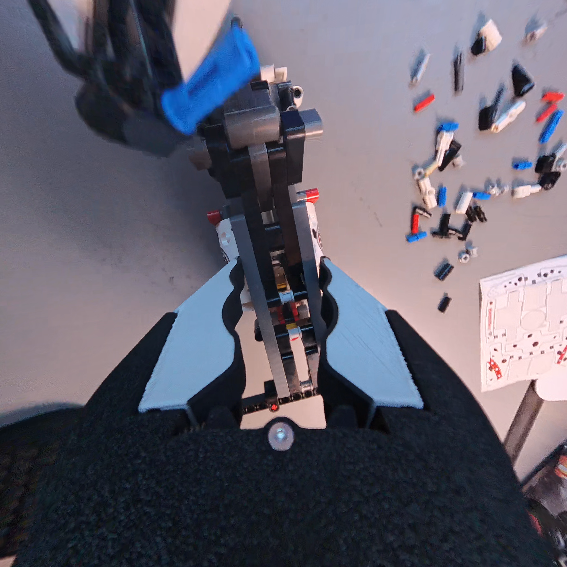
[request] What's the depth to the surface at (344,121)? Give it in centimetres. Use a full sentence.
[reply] Seen from the camera, the surface at (344,121) lies at a depth of 18.0 centimetres.
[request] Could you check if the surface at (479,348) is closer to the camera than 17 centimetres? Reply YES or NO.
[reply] NO
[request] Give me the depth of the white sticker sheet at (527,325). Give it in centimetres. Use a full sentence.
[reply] The camera sees the white sticker sheet at (527,325) at a depth of 24.5 centimetres.
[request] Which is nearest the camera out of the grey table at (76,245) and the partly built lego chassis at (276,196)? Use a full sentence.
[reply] When the grey table at (76,245) and the partly built lego chassis at (276,196) are compared by distance to the camera, the closer is the partly built lego chassis.
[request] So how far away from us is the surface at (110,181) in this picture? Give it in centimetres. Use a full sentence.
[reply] The surface at (110,181) sits 17.3 centimetres from the camera.
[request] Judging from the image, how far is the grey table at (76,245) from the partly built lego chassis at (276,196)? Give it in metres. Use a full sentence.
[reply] Measured point to point, the grey table at (76,245) and the partly built lego chassis at (276,196) are 0.165 metres apart.
